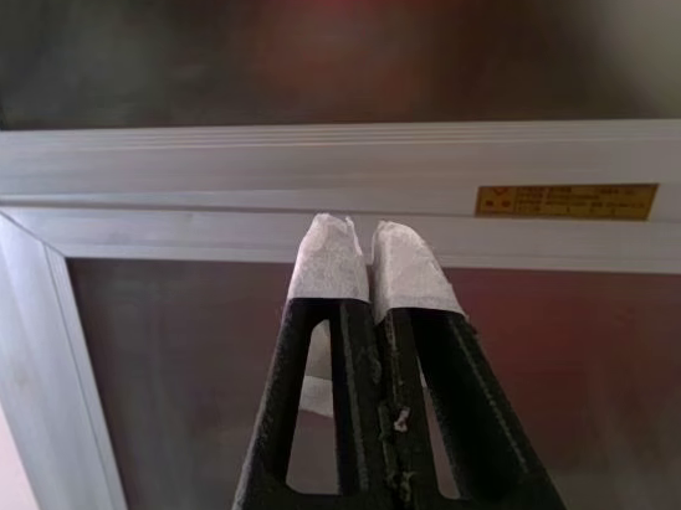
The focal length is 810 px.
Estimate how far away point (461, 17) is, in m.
0.345
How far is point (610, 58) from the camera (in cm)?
35.1
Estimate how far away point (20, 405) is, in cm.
53.0
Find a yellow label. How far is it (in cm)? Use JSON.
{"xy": [567, 200], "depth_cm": 39.2}
